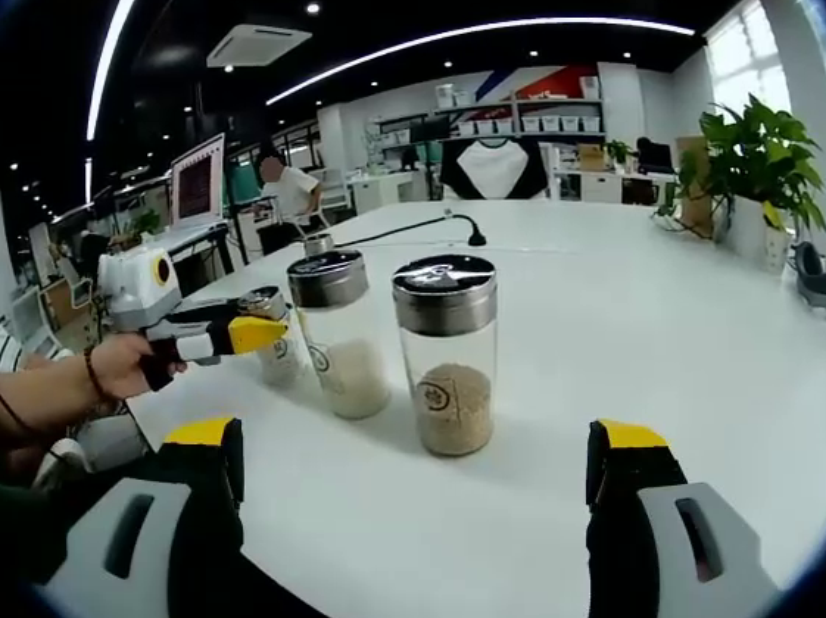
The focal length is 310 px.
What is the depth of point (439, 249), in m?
0.601
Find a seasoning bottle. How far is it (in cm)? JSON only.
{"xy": [445, 293], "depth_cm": 14.0}
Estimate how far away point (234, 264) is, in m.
1.899
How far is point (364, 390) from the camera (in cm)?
21.7
